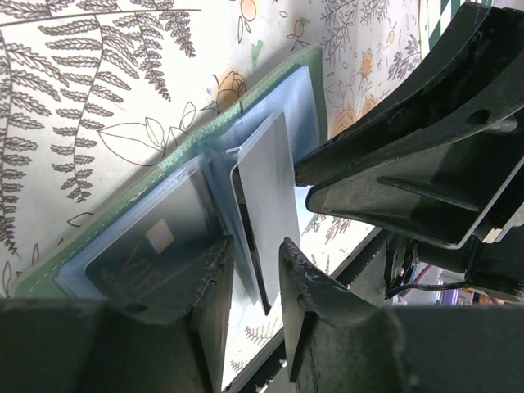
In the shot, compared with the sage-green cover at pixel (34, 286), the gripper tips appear higher.
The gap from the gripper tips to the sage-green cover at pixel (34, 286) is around 3.1 in.
